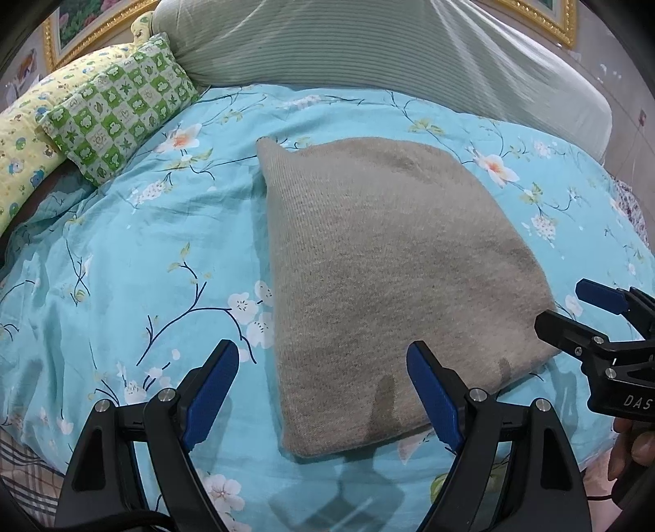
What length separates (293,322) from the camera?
140mm

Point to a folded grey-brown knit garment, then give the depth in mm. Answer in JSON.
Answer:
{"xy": [385, 262], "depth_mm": 152}

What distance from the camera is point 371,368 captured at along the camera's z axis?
0.434ft

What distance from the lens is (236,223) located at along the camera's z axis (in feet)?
0.78

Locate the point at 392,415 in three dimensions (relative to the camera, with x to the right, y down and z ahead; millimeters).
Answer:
(38, 79, 121)

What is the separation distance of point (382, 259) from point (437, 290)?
42 millimetres

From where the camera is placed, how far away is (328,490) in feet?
0.38

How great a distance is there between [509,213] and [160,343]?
0.43 meters

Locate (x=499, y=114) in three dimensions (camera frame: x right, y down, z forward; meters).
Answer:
(0.456, -0.416, 0.437)

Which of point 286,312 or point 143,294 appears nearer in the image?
point 286,312

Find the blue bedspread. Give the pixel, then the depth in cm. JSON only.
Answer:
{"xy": [123, 254], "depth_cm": 21.2}

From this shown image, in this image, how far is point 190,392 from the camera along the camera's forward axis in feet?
0.24

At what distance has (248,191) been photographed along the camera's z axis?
263 mm

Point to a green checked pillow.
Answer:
(119, 115)

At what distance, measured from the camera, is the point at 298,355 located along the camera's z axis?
133 millimetres

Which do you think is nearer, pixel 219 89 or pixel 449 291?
pixel 449 291

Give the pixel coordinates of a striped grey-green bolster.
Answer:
(369, 53)

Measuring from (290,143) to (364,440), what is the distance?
361 mm

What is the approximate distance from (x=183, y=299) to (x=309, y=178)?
0.14 m

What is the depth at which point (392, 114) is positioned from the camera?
1.200 feet
